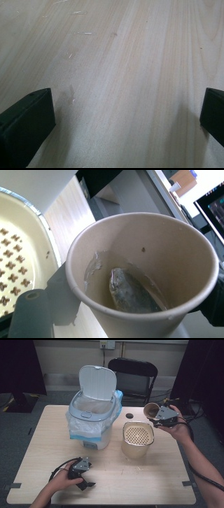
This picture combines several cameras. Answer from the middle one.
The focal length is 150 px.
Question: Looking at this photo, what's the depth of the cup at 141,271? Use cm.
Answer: Close to 12.8 centimeters.

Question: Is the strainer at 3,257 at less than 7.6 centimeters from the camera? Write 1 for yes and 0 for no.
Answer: 0

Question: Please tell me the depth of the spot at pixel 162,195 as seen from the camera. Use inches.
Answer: I'd say 56.2 inches.

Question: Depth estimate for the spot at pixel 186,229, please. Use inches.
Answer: It's roughly 3.3 inches from the lens.

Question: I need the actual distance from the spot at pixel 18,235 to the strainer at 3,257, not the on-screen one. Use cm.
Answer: ~3.0 centimeters

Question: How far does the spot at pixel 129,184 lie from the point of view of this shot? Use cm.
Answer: Close to 168.0 centimeters.

